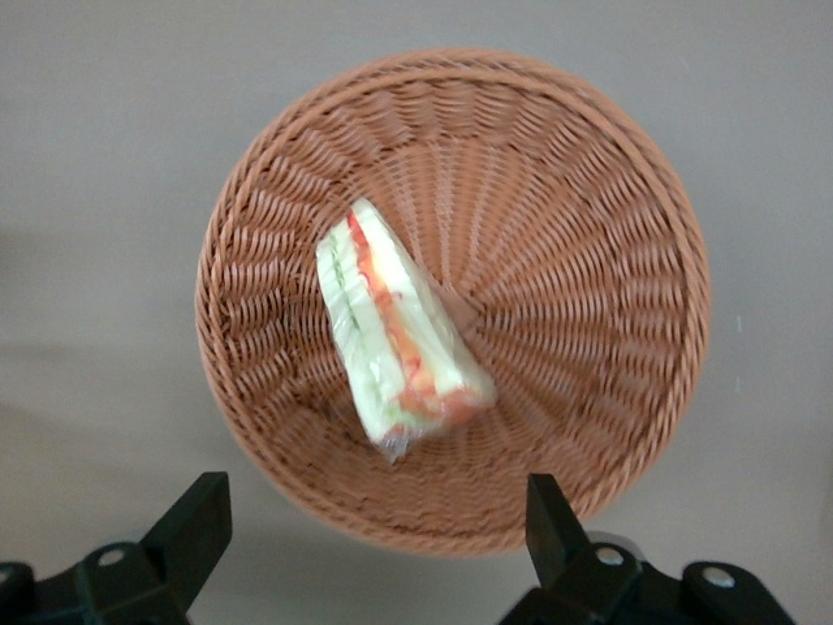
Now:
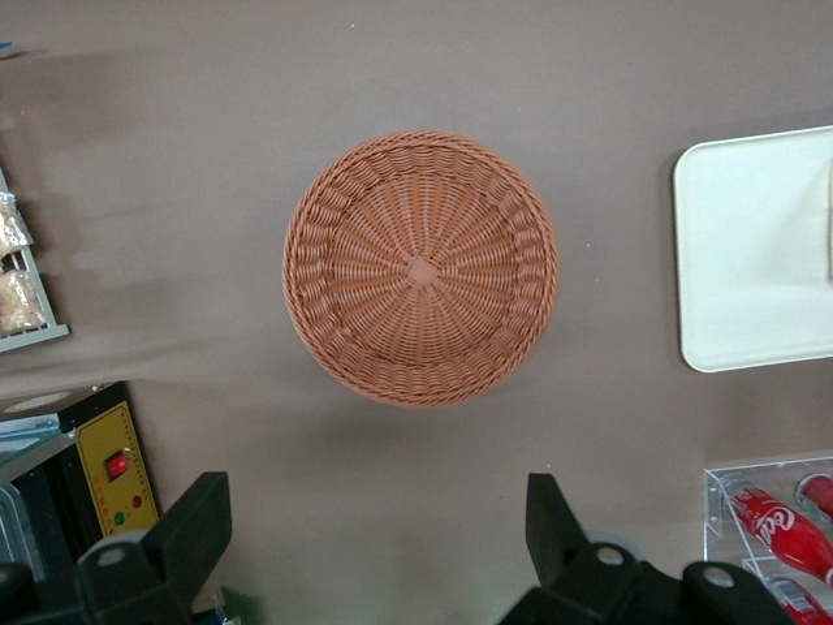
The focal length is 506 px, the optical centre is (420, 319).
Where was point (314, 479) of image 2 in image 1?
[209, 599]
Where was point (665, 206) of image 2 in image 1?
out of view
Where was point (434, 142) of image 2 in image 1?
[525, 81]
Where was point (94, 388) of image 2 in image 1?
out of view
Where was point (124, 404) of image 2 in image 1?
out of view
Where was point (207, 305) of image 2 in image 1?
[80, 292]
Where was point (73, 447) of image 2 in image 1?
out of view
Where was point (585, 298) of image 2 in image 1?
[711, 409]
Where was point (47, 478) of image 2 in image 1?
out of view
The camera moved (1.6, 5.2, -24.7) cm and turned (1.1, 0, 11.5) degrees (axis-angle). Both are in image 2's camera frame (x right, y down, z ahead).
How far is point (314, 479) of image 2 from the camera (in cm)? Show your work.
Same point in image 1: (209, 599)
Lens distortion: small
With the camera's turn undone = (209, 599) rotated by (-1.1, 0, -11.5) degrees = (268, 649)
Parallax in y = 649 − 479 = 170 px
Pixels from centre = 649 − 319 = 330 px
Depth = (focal length × move down − pixels from centre × move ahead) ÷ parallax = (506 × 5.2 − 330 × (-24.7)) ÷ 170 = (2631.2 − (-8151)) ÷ 170 = 10782.2 ÷ 170 = 63.4 cm
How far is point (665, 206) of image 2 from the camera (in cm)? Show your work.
Same point in image 1: out of view, so can't triangulate
Depth ≈ 57.6 cm
